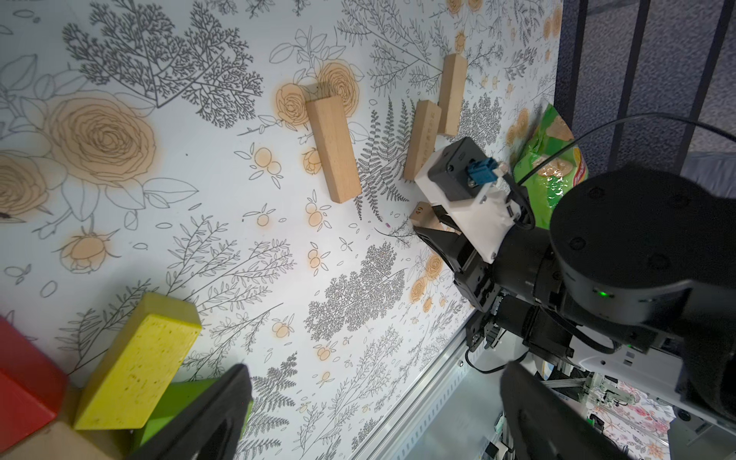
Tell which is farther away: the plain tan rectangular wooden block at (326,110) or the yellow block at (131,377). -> The plain tan rectangular wooden block.
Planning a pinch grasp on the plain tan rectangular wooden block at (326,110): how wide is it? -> About 2.7 centimetres.
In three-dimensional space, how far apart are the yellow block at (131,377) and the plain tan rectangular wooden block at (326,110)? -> About 18.8 centimetres.
